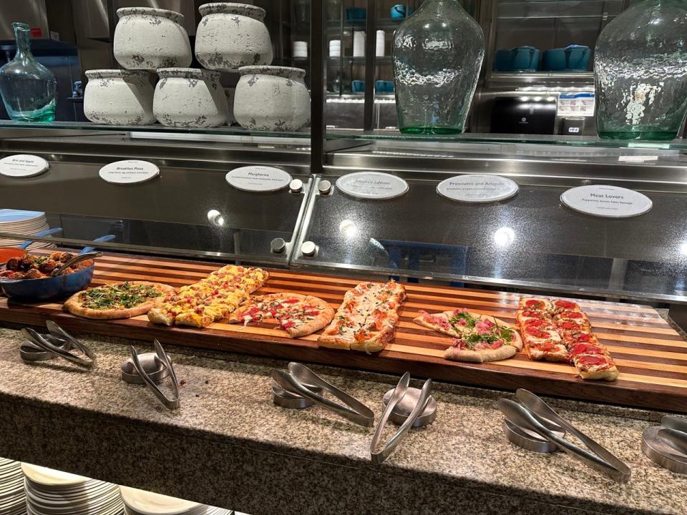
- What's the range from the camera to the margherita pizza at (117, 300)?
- Approximately 1.435 m
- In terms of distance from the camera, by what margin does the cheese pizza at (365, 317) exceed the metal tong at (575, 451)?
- Approximately 0.374 m
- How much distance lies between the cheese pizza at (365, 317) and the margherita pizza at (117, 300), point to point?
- Approximately 0.573 m
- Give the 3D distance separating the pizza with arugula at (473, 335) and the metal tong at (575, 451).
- Approximately 0.328 m
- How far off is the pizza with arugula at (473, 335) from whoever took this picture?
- Approximately 1.246 m
